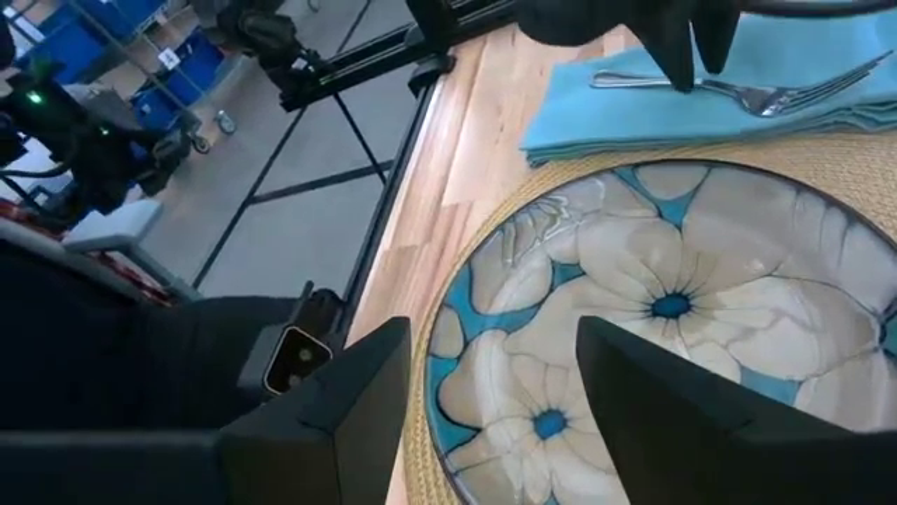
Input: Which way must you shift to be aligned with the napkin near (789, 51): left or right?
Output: Right.
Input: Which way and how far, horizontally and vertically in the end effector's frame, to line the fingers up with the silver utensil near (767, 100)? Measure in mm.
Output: 174mm right / 48mm up.
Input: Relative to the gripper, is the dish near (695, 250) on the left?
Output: No.
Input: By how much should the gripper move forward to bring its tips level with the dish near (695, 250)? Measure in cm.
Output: About 12.3cm.
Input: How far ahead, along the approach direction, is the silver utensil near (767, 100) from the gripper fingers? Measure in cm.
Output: About 18.2cm.
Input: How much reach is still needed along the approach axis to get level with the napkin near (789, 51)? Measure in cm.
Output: About 20.6cm.
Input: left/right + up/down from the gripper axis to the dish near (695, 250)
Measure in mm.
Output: 115mm right / 23mm down.
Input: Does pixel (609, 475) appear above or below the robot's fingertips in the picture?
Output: Below.
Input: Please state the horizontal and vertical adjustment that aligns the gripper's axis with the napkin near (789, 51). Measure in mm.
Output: 196mm right / 76mm up.
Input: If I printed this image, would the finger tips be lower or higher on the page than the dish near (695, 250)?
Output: Lower.
